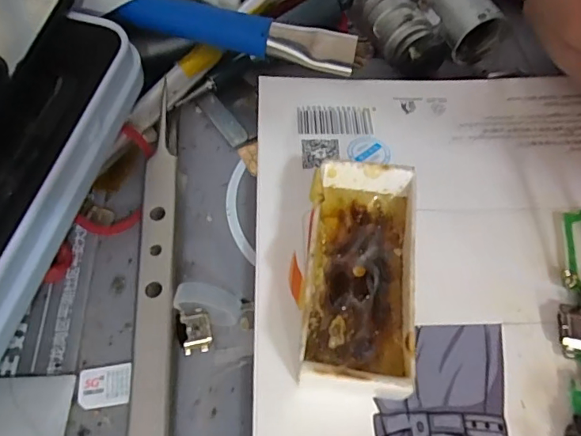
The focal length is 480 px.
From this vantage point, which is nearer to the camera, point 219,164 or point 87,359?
point 87,359

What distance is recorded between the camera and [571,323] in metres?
0.103

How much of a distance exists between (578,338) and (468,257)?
2.8 centimetres

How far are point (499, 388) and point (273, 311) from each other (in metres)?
0.050

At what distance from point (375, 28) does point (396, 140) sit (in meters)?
0.048

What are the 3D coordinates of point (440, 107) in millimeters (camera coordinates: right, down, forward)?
(45, -33, 144)

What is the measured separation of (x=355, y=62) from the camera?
0.148m

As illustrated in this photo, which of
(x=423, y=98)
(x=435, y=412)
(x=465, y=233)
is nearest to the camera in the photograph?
(x=435, y=412)

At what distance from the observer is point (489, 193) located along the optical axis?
0.127m

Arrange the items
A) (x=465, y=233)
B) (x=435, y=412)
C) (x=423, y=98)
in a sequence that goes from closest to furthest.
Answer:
(x=435, y=412) < (x=465, y=233) < (x=423, y=98)

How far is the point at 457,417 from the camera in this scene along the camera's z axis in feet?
0.319

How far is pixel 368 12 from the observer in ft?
0.532

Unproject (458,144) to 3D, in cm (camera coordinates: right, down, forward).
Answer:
(4.7, -2.1, 13.6)

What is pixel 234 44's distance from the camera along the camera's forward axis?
0.485 ft

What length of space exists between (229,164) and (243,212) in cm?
1.8

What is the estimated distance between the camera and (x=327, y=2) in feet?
0.550

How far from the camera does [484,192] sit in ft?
0.418

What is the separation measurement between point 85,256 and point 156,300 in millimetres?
31

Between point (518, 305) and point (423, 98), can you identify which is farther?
point (423, 98)

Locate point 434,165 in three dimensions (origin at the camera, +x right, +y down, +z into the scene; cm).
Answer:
(3.9, -1.4, 13.2)

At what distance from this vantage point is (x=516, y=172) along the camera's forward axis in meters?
0.131

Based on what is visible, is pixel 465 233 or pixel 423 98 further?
pixel 423 98

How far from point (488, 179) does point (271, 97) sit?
2.58 inches
